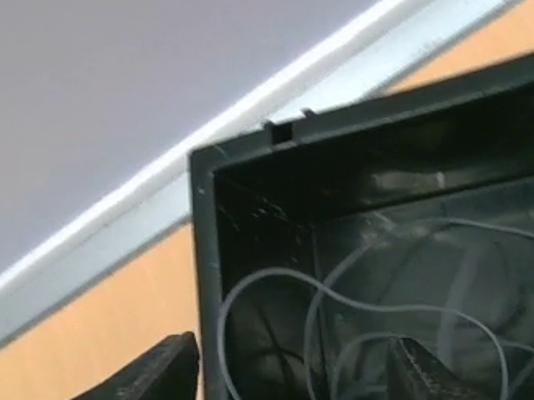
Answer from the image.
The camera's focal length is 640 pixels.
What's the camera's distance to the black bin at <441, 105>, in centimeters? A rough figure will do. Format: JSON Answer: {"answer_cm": 18}
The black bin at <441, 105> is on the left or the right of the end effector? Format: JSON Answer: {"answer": "right"}
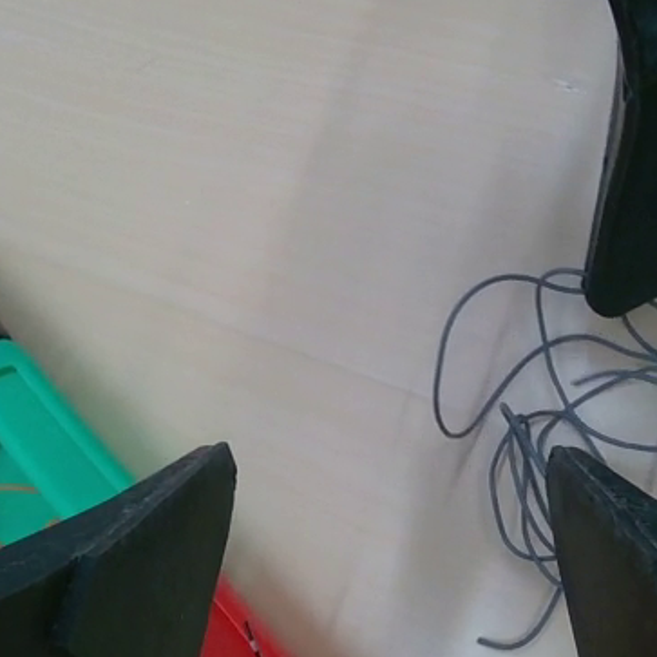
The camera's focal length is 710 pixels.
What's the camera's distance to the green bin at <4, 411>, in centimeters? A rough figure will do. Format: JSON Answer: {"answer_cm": 26}
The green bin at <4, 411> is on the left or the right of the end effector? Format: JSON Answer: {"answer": "left"}
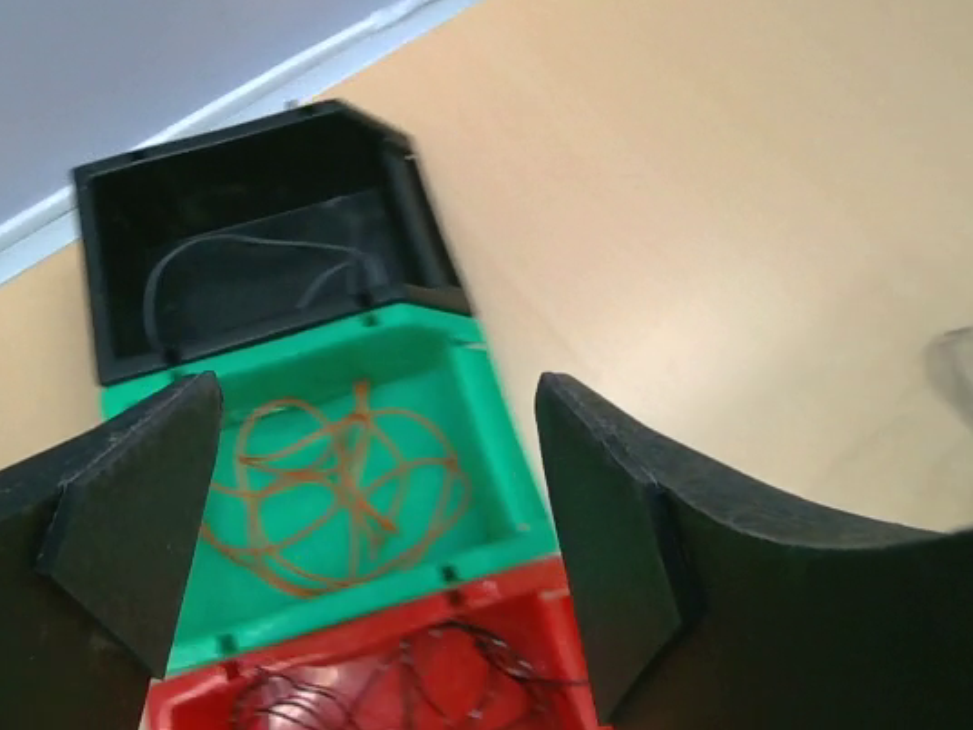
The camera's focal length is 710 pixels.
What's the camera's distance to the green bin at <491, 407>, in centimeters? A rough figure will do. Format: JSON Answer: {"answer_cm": 34}
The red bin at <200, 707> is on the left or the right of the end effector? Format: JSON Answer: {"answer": "left"}
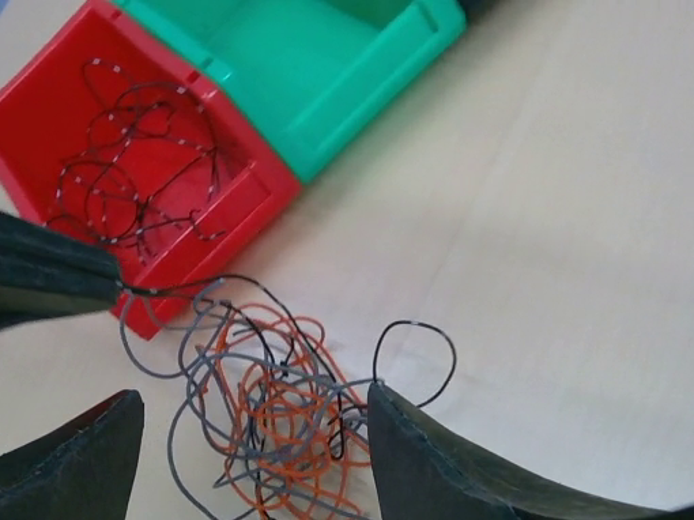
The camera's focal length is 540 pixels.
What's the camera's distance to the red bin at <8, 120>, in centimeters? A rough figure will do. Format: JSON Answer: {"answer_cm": 34}
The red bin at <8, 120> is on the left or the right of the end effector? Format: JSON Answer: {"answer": "left"}
